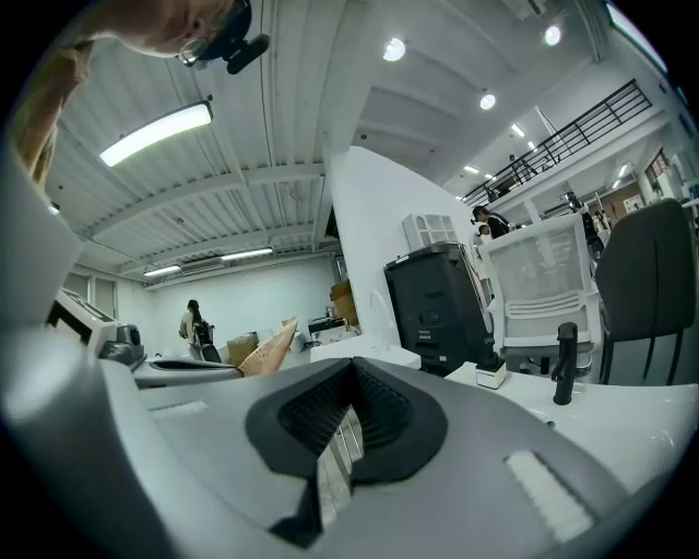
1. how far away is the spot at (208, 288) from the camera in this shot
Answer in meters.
I'd estimate 3.518 meters.
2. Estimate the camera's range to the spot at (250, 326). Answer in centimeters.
The camera is 373.2 centimeters from the spot at (250, 326).
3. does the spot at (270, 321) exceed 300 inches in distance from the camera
No.
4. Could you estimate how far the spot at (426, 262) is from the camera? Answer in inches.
The depth is 41.7 inches.
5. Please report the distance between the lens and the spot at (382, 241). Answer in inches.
Approximately 92.4 inches.
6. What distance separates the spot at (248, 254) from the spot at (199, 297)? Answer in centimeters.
Approximately 202.9 centimeters.
